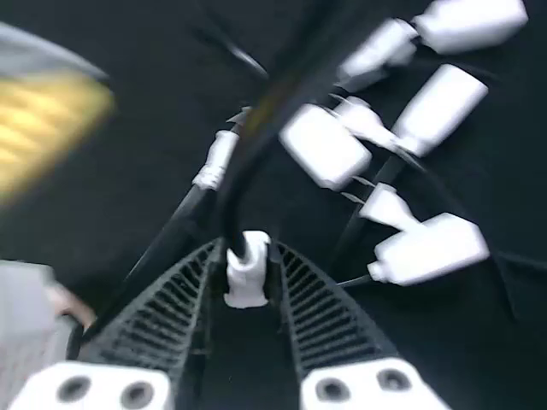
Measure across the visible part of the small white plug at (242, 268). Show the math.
Actual size ≈ 1.3 cm
Edge pixels: (227, 268), (266, 270)
Size in the image = √((266 − 227)² + (270 − 268)²) = 39 px
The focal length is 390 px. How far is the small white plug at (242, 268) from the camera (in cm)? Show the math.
Depth = focal length × actual size / size in the image = 390 × 1.3 / 39 = 13.0 cm
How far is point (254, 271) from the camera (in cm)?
12.1
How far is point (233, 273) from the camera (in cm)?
11.9
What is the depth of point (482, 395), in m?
0.211
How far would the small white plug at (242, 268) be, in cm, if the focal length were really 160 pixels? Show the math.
Depth = focal length × actual size / size in the image = 160 × 1.3 / 39 = 5.3 cm
